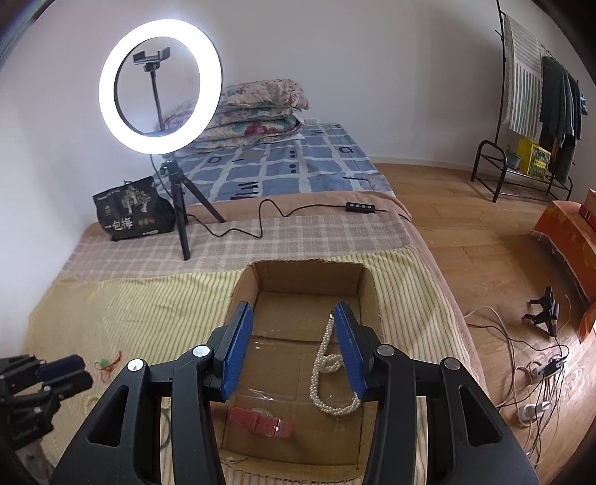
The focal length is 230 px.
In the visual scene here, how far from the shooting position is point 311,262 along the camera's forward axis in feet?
1.010

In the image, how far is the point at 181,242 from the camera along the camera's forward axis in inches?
17.09

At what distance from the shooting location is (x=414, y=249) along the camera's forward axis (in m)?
0.384

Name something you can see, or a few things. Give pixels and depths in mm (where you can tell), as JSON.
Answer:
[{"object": "cardboard box", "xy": [308, 272], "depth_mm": 315}, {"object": "pearl necklace", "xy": [314, 384]}]

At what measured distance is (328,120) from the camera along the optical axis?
4.536 feet

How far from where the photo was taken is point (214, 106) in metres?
0.291

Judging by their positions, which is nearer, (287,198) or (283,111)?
(287,198)

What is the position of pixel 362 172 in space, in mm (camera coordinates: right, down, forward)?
(230, -250, 713)

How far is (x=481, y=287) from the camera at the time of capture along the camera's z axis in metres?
0.673

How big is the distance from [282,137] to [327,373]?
1065mm

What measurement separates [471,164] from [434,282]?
1898mm

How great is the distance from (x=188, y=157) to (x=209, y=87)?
889mm

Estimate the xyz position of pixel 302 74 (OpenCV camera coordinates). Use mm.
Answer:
(60, -1114, 1163)

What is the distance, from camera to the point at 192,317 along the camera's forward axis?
32.5 centimetres

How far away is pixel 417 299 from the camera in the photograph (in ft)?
1.026

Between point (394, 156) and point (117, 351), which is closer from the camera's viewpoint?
point (117, 351)

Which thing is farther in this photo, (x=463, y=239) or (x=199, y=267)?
(x=463, y=239)

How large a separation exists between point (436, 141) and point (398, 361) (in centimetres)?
191.2
